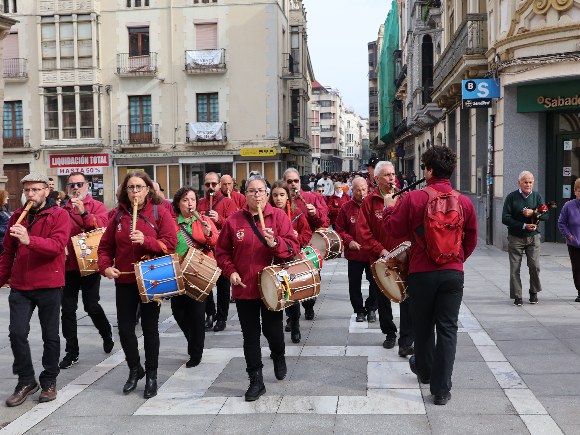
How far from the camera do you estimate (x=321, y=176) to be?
3041cm

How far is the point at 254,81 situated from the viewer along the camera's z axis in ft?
118

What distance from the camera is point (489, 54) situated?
591 inches

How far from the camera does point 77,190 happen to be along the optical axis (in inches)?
278

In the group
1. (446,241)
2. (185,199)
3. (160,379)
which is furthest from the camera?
(185,199)

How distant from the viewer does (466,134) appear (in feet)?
67.8

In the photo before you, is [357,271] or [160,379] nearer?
[160,379]

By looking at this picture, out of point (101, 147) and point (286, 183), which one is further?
point (101, 147)

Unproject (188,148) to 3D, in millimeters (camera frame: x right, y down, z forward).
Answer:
(-5807, -3909, 36128)

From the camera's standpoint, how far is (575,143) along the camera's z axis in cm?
1391

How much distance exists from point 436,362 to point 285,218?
1.77 m

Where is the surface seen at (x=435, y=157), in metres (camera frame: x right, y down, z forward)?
(1.14, -0.47, 4.89)

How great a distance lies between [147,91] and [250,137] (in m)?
6.39

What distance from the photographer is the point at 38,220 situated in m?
5.54

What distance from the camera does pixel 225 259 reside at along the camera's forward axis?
541cm

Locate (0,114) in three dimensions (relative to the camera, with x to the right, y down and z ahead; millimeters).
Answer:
(-6600, -2344, 14645)

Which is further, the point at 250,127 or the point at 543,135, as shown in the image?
the point at 250,127

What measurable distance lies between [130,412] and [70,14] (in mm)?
35220

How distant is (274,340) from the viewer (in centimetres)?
562

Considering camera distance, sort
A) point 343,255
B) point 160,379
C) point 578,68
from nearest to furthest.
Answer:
point 160,379 < point 343,255 < point 578,68

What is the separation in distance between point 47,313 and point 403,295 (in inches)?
123

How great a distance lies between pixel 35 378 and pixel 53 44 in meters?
34.2

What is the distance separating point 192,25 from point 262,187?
32738 mm
